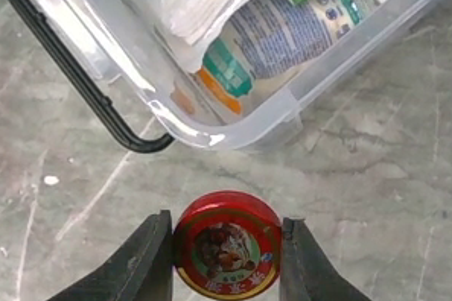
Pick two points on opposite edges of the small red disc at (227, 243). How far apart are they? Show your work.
Actual span ≈ 2.6 cm
Edges: (227, 192), (227, 300)
Span in the image = 300 − 192 = 108 px
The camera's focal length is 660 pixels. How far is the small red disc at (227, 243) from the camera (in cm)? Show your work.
Depth = focal length × actual span ÷ span in the image = 660 × 2.6 ÷ 108 = 15.9 cm
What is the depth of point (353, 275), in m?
0.333
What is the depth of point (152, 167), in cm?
34.8
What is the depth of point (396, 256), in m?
0.331
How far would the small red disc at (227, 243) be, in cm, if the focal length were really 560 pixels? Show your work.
Depth = focal length × actual span ÷ span in the image = 560 × 2.6 ÷ 108 = 13.5 cm
